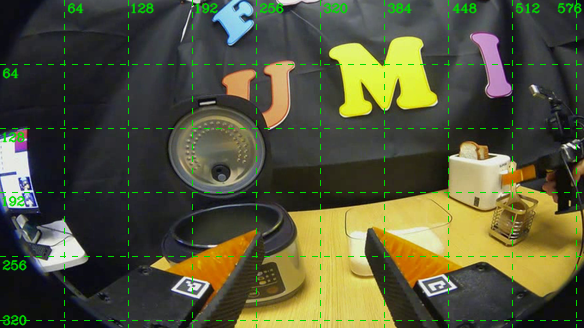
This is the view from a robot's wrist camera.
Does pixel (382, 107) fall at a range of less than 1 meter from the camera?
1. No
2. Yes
2. Yes

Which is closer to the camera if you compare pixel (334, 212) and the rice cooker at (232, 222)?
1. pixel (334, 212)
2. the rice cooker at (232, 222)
2. the rice cooker at (232, 222)

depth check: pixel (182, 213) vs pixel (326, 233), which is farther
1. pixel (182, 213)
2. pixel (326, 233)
1. pixel (182, 213)

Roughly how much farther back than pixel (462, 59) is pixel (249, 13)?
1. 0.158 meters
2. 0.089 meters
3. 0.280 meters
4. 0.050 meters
3. 0.280 meters

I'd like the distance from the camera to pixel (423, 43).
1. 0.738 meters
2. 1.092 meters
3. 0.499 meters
3. 0.499 meters

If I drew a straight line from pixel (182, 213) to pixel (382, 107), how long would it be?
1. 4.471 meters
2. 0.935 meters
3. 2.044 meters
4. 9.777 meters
2. 0.935 meters

